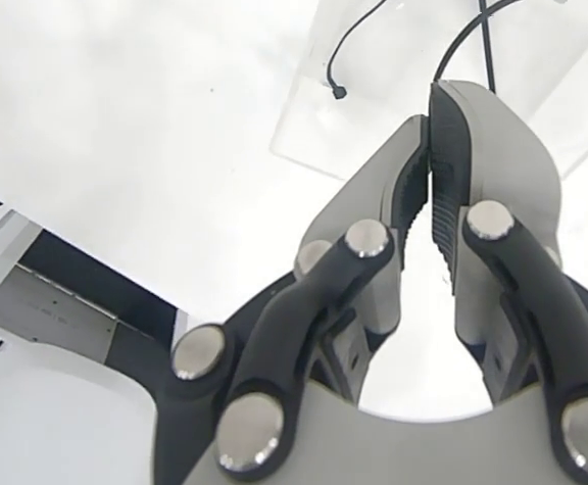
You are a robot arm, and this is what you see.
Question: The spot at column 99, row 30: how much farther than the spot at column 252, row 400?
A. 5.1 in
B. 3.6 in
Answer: A

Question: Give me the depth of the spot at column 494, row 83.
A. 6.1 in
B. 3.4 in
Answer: A

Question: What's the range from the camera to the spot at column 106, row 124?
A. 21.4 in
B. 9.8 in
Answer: B

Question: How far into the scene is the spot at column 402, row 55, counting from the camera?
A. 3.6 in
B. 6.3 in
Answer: B

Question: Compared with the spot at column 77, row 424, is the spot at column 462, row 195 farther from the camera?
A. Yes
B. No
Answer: B

